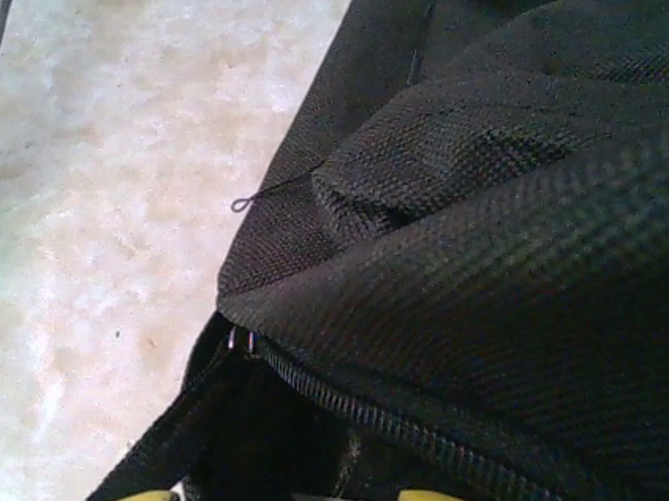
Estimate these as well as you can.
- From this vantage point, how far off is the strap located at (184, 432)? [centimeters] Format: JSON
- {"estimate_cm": 10.6}
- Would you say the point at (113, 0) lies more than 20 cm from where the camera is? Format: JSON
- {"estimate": true}
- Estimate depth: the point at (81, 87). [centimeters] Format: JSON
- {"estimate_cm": 37.6}
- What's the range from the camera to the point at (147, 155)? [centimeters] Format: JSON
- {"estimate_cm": 33.5}
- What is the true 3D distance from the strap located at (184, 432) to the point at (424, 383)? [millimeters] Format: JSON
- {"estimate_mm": 46}
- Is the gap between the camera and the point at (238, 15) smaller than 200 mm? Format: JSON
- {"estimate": false}
